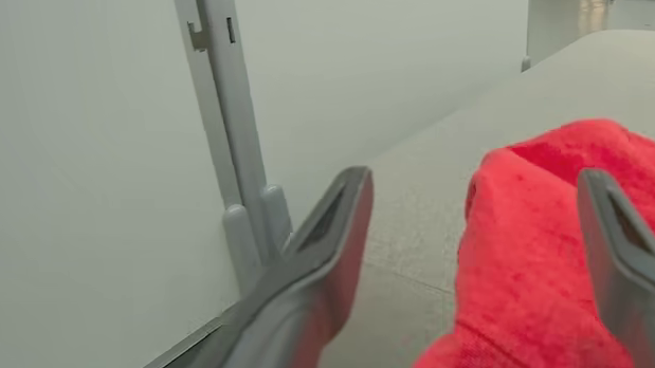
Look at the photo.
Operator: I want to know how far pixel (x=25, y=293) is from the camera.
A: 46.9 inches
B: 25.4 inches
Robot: B
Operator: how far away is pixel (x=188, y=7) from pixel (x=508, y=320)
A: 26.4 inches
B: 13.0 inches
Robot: A
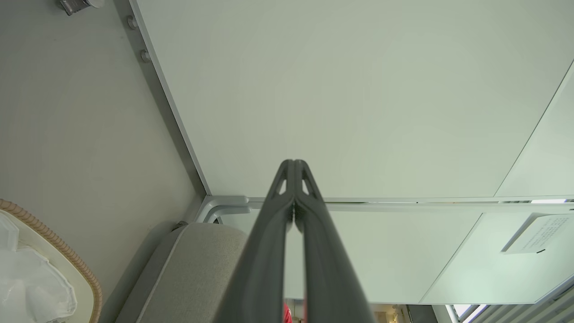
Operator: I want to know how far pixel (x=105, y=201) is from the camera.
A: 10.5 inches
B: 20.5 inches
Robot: B
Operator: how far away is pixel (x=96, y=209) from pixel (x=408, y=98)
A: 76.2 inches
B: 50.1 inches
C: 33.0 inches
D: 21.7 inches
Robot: C
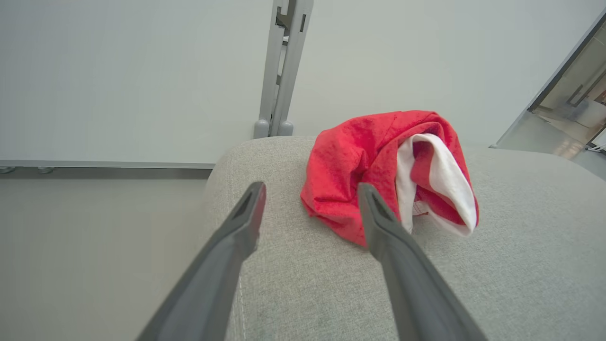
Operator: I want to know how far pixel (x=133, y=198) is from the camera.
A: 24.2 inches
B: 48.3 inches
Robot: A
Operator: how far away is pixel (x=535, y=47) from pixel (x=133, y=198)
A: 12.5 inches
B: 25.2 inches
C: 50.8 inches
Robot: C
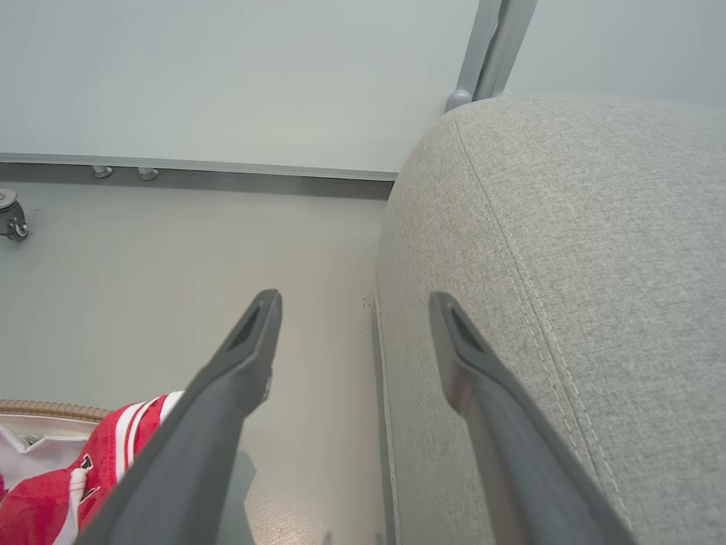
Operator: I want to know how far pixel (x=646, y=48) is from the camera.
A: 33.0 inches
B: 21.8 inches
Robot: B
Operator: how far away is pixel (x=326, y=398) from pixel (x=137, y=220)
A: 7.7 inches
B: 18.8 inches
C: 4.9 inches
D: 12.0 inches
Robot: B
